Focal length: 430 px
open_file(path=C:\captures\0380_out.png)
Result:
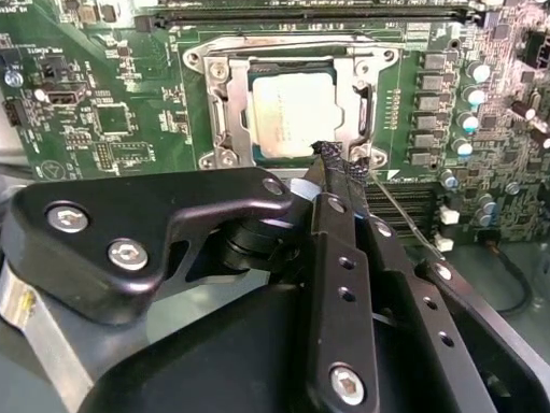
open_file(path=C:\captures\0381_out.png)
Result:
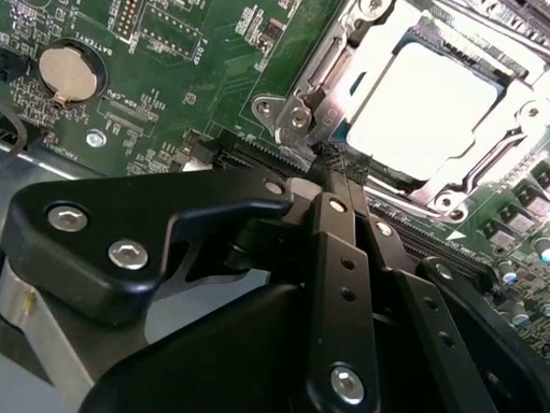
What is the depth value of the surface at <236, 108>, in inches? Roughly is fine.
6 inches.
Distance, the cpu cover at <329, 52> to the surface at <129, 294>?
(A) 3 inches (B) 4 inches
(B) 4 inches
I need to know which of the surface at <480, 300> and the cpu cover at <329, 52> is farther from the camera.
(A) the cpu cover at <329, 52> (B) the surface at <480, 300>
(A) the cpu cover at <329, 52>
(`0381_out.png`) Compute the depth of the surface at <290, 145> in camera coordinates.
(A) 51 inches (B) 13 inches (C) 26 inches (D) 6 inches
(D) 6 inches
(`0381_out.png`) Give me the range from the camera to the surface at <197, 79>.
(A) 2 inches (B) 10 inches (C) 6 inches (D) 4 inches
(C) 6 inches
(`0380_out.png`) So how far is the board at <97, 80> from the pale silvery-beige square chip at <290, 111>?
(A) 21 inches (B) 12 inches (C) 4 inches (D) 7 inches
(C) 4 inches
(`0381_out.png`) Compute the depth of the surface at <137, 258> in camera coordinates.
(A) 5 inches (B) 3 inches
(B) 3 inches
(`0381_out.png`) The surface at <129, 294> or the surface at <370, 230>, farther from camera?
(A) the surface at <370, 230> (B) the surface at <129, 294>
(A) the surface at <370, 230>
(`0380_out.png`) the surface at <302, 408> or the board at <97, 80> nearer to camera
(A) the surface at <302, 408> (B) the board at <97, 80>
(A) the surface at <302, 408>
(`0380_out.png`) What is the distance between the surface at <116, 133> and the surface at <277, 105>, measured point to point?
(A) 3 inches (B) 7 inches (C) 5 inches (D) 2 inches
(A) 3 inches
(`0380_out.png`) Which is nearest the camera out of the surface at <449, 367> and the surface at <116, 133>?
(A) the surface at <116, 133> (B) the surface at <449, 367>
(B) the surface at <449, 367>
